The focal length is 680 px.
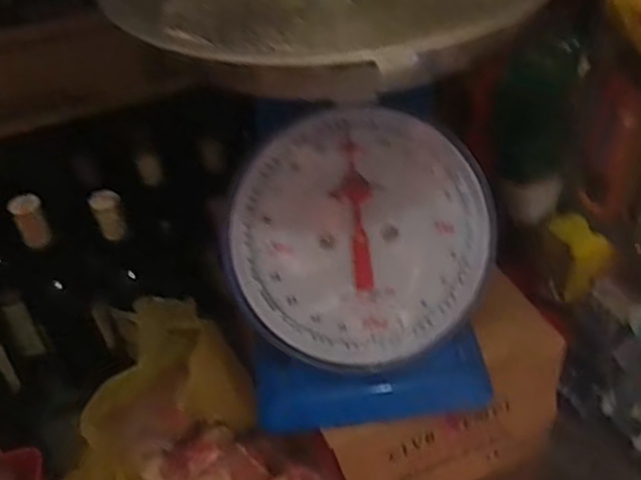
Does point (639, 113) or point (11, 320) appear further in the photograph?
point (11, 320)

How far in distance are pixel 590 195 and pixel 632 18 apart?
0.22 m

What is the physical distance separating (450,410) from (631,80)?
0.36 metres

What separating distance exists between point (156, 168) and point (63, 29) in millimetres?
253

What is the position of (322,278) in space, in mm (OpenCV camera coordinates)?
(2, 31, 543)

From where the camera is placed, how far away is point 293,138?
0.53 m

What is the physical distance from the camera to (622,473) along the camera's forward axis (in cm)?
85.4

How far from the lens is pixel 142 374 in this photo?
0.79 metres

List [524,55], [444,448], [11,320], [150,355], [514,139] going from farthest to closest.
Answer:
[11,320] > [150,355] > [514,139] > [524,55] > [444,448]

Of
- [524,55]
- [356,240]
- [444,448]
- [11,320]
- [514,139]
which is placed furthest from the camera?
[11,320]

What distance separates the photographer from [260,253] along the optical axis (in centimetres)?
53.7

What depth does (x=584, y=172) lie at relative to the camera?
74.6 centimetres

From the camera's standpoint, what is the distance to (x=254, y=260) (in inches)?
21.15

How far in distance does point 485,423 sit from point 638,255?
264 mm

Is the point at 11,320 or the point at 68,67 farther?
the point at 11,320

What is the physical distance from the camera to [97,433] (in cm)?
75.2

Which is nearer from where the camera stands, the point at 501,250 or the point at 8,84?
the point at 8,84

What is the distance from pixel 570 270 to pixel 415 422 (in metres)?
0.33

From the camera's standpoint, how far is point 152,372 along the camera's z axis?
79.1 centimetres

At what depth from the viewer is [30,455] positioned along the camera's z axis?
804 mm

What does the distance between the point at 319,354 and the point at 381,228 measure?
0.11 meters

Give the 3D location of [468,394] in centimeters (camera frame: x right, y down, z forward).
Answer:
(12.6, 13.1, 57.6)

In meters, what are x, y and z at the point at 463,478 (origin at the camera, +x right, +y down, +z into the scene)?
(0.130, 0.217, 0.618)
